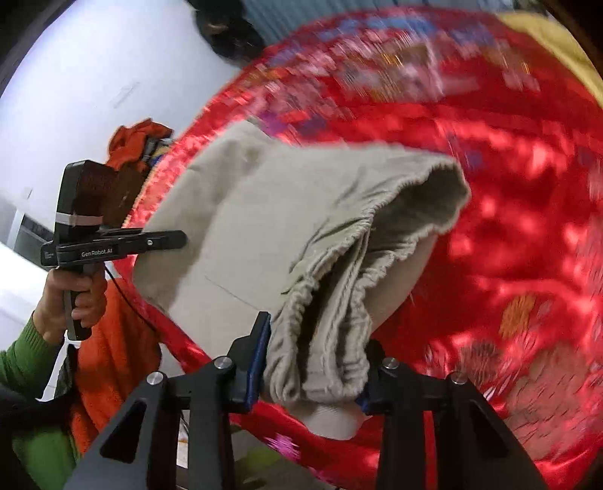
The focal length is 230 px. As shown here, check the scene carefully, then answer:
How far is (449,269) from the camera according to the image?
0.153 meters

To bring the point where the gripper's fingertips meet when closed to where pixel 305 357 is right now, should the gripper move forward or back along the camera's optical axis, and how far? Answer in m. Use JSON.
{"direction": "back", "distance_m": 0.047}

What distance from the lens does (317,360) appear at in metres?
0.077

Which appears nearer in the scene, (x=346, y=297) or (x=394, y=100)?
(x=346, y=297)

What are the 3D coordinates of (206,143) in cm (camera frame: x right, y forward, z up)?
(-24.2, 47.2, 27.7)

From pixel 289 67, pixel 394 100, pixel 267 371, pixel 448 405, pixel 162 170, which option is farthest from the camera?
pixel 162 170

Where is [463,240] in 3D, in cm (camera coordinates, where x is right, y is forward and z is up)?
(12.7, 15.6, 1.5)

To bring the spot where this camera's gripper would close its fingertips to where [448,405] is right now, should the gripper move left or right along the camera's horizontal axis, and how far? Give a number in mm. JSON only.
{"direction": "right", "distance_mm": 46}

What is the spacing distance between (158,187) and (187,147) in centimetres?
14.1

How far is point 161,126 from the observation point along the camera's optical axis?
1327 mm

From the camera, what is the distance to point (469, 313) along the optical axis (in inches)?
5.26

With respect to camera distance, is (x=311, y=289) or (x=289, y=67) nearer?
(x=311, y=289)

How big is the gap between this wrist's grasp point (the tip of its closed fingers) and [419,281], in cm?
9.3

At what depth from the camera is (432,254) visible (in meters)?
0.164

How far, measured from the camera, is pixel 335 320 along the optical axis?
0.084m

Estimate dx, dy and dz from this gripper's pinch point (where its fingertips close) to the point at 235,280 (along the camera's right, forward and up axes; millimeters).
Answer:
(-61, 61, 18)

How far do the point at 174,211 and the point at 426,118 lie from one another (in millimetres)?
325

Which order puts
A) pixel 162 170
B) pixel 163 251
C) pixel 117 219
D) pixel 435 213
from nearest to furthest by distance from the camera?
pixel 435 213 < pixel 163 251 < pixel 162 170 < pixel 117 219

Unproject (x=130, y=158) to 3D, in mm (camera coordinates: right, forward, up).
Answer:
(-1233, 1163, 700)

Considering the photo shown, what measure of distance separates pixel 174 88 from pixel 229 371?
239.1cm

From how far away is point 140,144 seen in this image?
119.1 centimetres

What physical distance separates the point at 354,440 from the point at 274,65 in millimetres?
898

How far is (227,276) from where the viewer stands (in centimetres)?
19.5

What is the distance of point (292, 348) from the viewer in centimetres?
8.0

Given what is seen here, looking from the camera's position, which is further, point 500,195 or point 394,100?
point 394,100

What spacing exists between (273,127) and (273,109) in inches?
2.96

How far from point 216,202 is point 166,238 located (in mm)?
70
